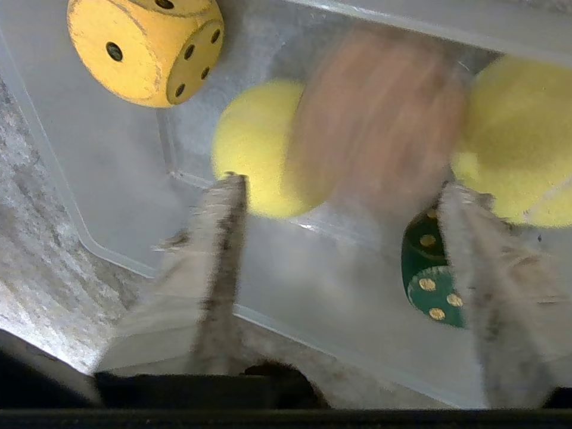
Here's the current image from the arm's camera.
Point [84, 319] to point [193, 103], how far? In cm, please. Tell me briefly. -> About 49.6 cm.
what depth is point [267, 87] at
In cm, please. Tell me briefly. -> 19.0 cm.
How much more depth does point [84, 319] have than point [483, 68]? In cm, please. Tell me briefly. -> About 45.3 cm further away.
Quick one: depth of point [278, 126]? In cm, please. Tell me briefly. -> Roughly 17.6 cm.
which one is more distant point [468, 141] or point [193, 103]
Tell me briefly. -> It would be point [193, 103].
